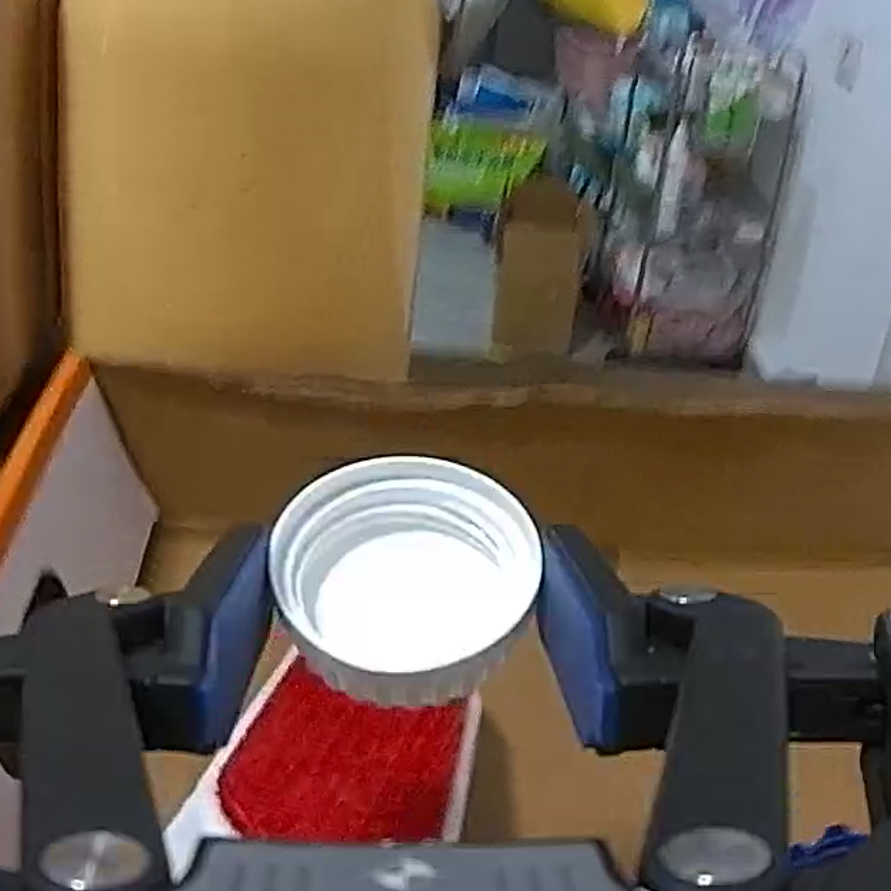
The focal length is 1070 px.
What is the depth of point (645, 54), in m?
2.143
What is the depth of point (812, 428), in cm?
35.5
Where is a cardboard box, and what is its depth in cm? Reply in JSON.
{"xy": [543, 243], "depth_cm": 207.4}
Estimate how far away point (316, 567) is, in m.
0.146
